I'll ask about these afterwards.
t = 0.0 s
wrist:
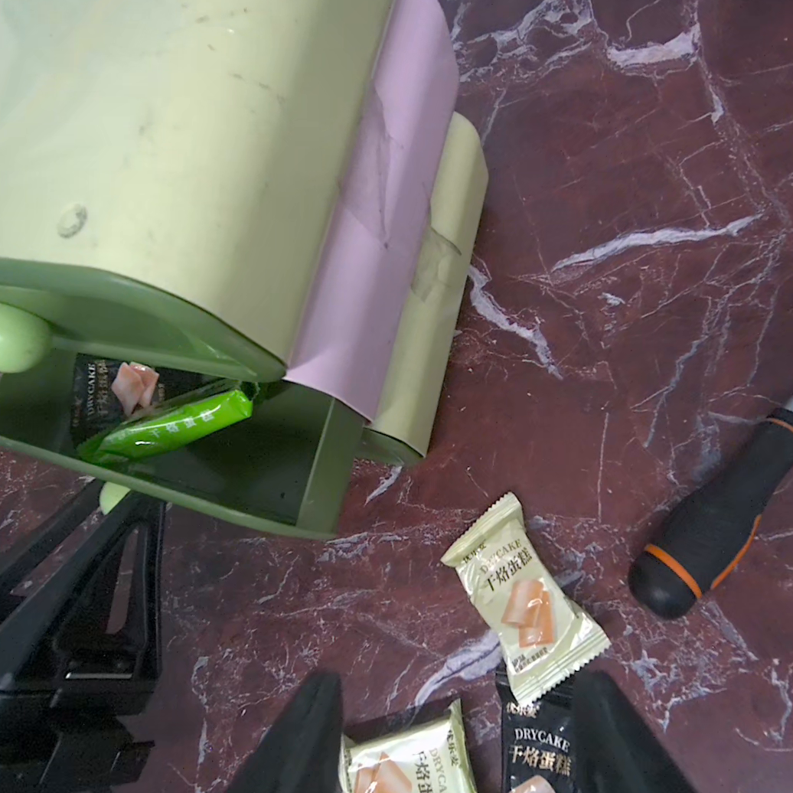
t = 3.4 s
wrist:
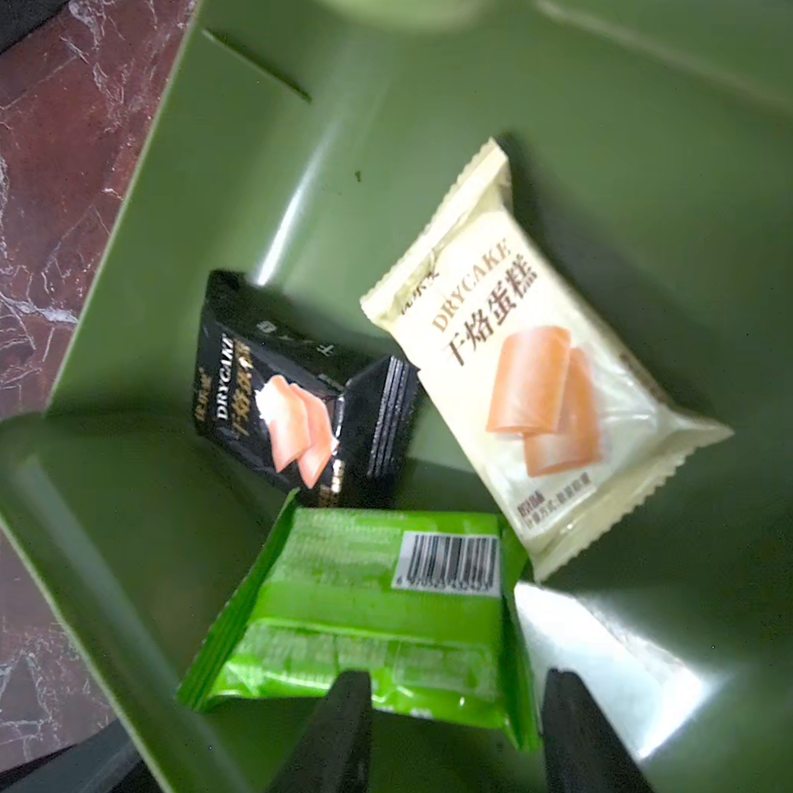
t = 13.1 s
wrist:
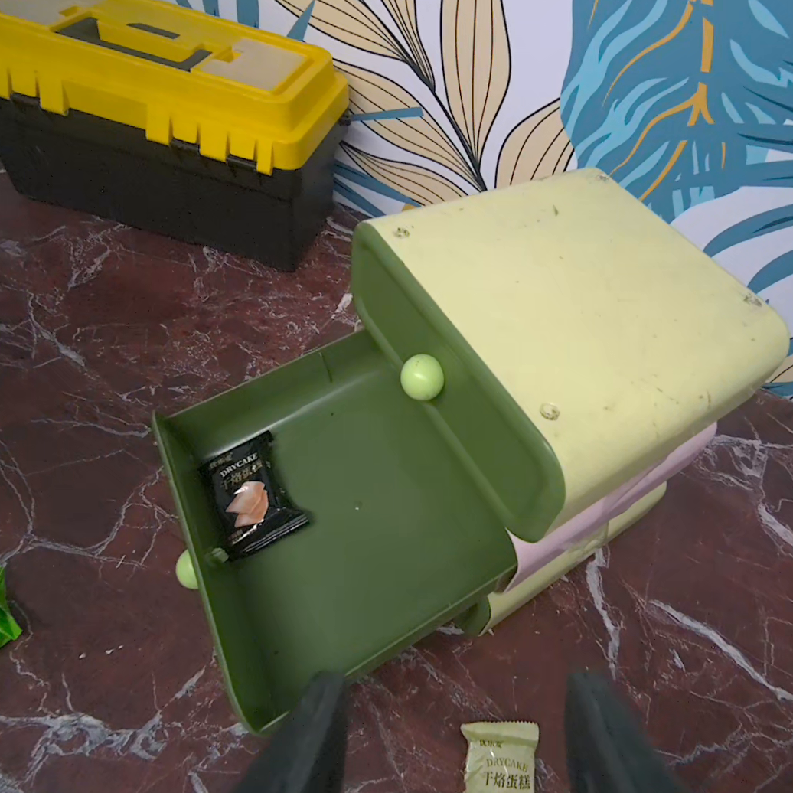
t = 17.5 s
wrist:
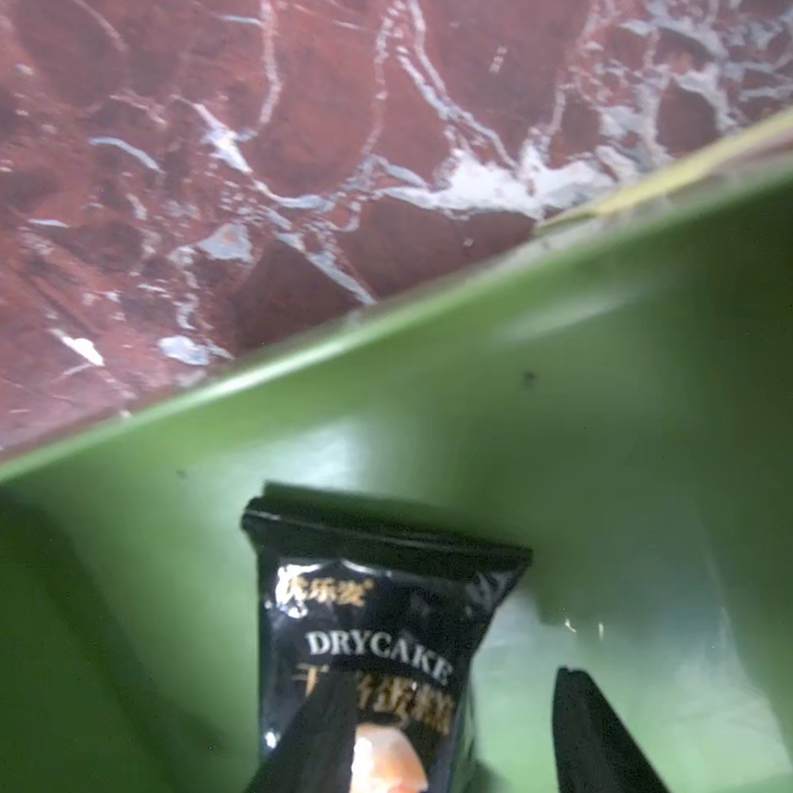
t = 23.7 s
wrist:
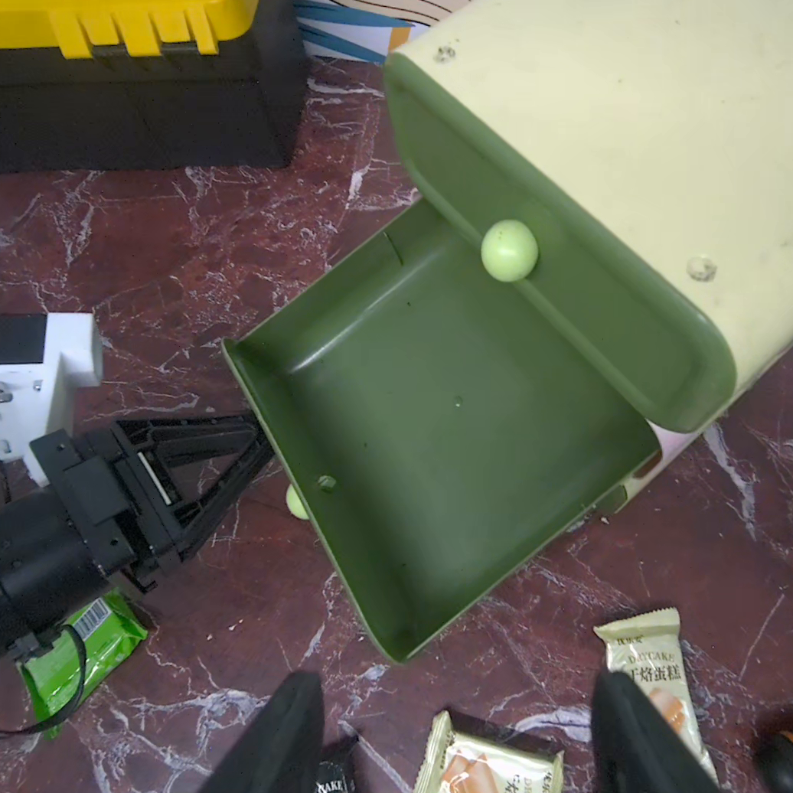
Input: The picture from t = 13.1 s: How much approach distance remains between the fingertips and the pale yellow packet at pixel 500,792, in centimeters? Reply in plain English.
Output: It's 12.6 cm.
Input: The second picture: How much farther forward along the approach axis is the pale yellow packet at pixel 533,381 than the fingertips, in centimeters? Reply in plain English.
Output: It's 4.7 cm.
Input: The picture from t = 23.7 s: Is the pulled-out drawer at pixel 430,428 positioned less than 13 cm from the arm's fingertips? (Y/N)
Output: N
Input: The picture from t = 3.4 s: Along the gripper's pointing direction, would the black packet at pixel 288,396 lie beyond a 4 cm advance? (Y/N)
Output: Y
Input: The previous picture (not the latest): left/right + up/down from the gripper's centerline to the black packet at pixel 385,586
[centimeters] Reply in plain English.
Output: 1.5 cm left and 1.0 cm up in the gripper's own frame.
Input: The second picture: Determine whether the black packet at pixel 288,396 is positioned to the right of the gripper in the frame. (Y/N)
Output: N
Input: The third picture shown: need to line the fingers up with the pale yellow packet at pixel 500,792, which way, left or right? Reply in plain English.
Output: From what I can see, right.
